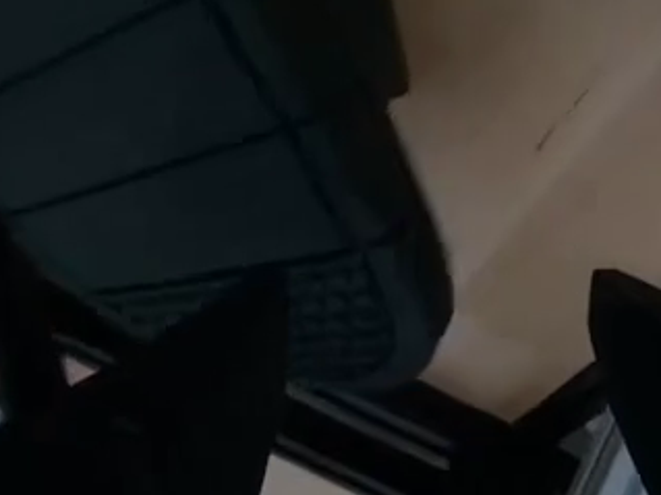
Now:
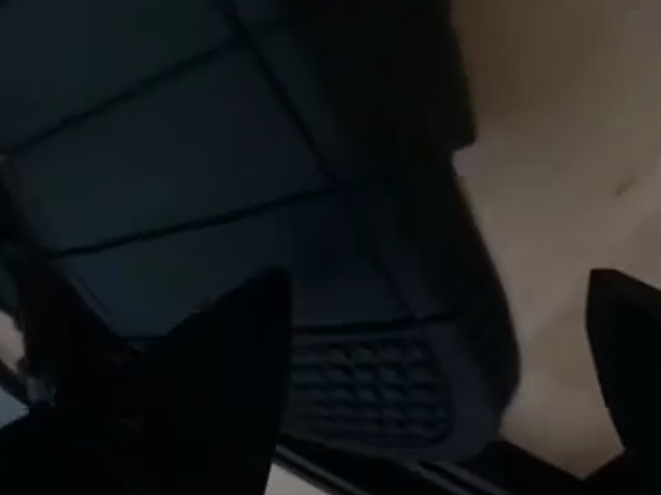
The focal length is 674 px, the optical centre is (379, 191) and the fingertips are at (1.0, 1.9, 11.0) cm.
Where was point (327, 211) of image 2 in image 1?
[276, 148]
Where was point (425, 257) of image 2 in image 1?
[369, 191]
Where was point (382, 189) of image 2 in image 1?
[329, 128]
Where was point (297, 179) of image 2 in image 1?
[246, 121]
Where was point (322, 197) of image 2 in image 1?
[270, 137]
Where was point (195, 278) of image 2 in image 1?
[149, 229]
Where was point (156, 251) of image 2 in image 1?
[110, 205]
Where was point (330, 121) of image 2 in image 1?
[281, 67]
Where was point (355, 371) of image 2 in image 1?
[303, 305]
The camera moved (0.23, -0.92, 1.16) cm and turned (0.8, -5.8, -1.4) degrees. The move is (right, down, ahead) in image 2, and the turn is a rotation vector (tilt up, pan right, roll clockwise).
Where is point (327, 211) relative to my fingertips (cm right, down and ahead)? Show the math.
Match in image 1: (276, 148)
Lens distortion: small
Corrected for the turn = (276, 148) rotated by (-0.8, 5.8, 1.4) degrees = (346, 156)
Disparity in y = 156 - 211 = -55 px
Pixels from centre = 156 - 191 = -35 px
Depth = (focal length * move down - pixels from centre * move ahead) / disparity = (674 * (-0.92) - (-35) * 1.16) / (-55) = (-620.08 - (-40.6)) / (-55) = -579.48 / (-55) = 10.5 cm
Right of the camera = (x - centre x) * depth / focal length = (327 - 379) * 10.5 / 674 = -0.8 cm
Down from the camera = (y - centre y) * depth / focal length = (211 - 191) * 10.5 / 674 = 0.3 cm
Offset = (right, down, depth) - fingertips = (-0.8, 0.3, 10.5) - (1.0, 1.9, 11.0) = (-1.8, -1.6, -0.5) cm
If I closed now, would that point be between the fingertips? maybe
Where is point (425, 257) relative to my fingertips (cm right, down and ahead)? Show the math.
Match in image 1: (369, 191)
Lens distortion: small
Corrected for the turn = (369, 191) rotated by (-0.8, 5.8, 1.4) degrees = (437, 201)
Disparity in y = 201 - 257 = -56 px
Pixels from centre = 201 - 191 = 10 px
Depth = (focal length * move down - pixels from centre * move ahead) / disparity = (674 * (-0.92) - 10 * 1.16) / (-56) = (-620.08 - 11.6) / (-56) = -631.68 / (-56) = 11.3 cm
Right of the camera = (x - centre x) * depth / focal length = (425 - 379) * 11.3 / 674 = 0.8 cm
Down from the camera = (y - centre y) * depth / focal length = (257 - 191) * 11.3 / 674 = 1.1 cm
Offset = (right, down, depth) - fingertips = (0.8, 1.1, 11.3) - (1.0, 1.9, 11.0) = (-0.2, -0.8, 0.3) cm
If I closed now, would that point be between the fingertips? maybe
